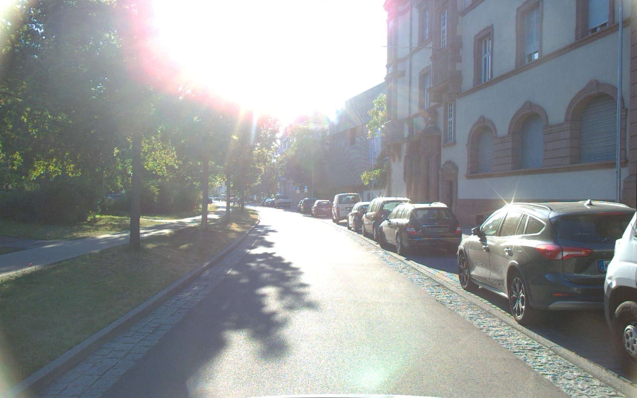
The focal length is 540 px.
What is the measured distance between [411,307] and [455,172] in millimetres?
21960

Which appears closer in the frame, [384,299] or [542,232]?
[542,232]

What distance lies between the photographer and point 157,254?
11809 mm

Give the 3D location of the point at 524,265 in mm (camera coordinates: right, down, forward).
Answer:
(2607, 859, 6946)

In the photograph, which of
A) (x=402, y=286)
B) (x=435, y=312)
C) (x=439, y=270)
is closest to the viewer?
(x=435, y=312)

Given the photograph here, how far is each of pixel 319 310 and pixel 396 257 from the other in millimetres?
8110

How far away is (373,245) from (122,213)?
1811 cm

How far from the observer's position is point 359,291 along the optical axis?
9.05 meters

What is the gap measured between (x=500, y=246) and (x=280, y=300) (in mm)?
3365

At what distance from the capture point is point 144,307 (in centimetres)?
713

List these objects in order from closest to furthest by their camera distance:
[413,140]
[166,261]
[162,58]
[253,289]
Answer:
[253,289]
[162,58]
[166,261]
[413,140]

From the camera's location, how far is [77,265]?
997 centimetres

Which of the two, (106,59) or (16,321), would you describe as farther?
(106,59)

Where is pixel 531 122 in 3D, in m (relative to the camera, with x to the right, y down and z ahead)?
(8.68, -2.93, 22.42)

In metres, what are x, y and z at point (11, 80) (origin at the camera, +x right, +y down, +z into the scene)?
(-15.02, -5.28, 25.75)

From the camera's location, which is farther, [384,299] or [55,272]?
[55,272]

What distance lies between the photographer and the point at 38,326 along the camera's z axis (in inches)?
233

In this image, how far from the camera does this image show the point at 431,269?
40.0 feet

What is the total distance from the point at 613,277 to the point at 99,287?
7.00 meters

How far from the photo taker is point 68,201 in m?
19.8

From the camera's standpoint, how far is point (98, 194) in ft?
71.9

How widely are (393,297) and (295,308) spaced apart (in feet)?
6.46

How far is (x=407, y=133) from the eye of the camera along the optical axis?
1442 inches
